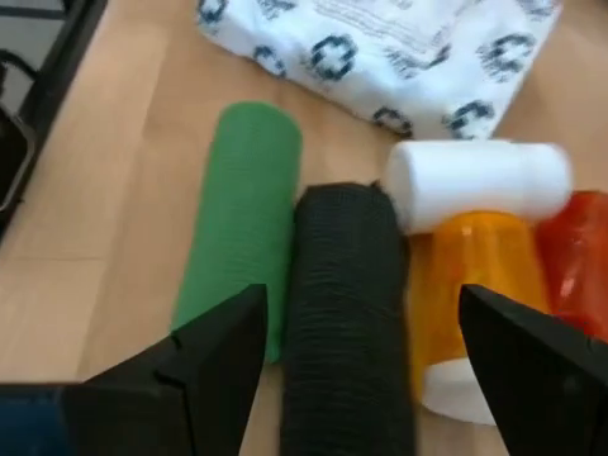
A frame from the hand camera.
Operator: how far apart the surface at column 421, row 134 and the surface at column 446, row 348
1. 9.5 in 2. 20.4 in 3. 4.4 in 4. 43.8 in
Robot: 3.
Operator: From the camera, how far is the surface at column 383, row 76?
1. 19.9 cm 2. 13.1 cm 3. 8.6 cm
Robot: 1.
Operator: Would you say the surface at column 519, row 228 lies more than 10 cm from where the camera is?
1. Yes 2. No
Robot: 1.
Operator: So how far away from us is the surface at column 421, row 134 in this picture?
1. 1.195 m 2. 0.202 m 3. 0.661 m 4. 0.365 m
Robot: 2.
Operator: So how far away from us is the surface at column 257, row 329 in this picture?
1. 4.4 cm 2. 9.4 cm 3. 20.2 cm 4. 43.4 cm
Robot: 2.
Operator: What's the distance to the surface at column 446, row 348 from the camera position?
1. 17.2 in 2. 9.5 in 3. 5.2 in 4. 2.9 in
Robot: 3.
